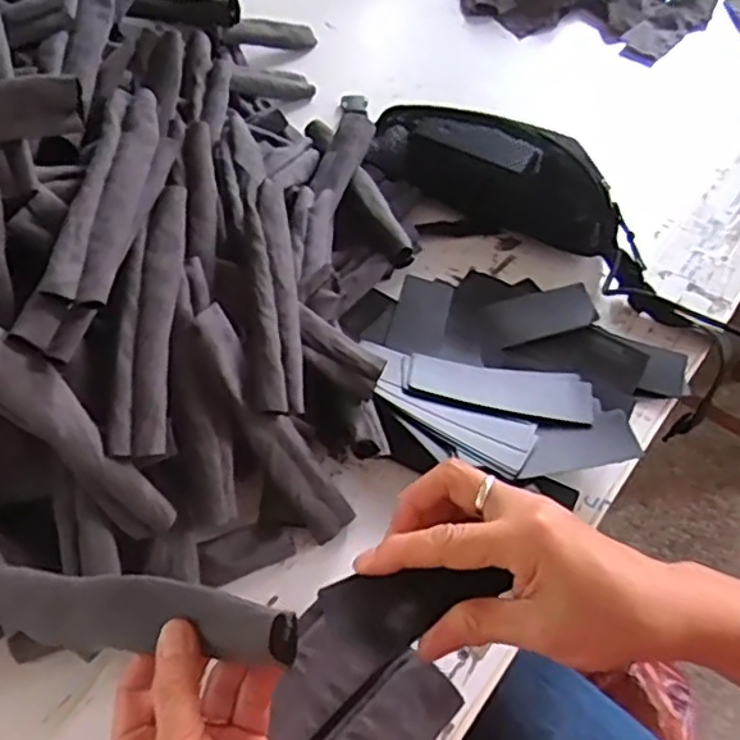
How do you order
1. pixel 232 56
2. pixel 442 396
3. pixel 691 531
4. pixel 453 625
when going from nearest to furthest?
pixel 453 625, pixel 442 396, pixel 232 56, pixel 691 531

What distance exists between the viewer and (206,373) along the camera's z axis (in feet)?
1.656

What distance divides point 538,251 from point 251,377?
0.350m

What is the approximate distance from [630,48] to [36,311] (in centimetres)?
86.3

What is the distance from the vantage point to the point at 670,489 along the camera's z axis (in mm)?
1401

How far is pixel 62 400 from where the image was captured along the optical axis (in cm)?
45.1

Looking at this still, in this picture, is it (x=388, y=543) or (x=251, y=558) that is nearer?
(x=388, y=543)

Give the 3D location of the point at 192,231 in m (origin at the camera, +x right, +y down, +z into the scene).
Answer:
(-0.128, -0.101, 0.532)

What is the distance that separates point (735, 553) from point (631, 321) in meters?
0.889

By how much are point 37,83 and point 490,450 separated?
0.393 meters

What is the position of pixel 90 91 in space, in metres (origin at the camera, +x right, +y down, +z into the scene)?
(-0.209, -0.209, 0.550)

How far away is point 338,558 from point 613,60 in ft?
2.549

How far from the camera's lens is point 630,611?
0.333 metres

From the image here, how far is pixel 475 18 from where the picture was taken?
3.205 feet

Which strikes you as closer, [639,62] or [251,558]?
[251,558]

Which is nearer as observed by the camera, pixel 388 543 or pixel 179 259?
pixel 388 543

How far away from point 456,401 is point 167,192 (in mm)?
270

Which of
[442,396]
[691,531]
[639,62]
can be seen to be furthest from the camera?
[691,531]

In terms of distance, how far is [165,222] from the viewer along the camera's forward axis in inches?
20.13

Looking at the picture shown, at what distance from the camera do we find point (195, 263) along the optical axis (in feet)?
1.731

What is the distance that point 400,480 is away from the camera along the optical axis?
579mm

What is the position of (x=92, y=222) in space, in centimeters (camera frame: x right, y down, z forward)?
(-17.1, -9.2, 45.9)

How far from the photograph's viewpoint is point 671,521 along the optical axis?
4.521ft
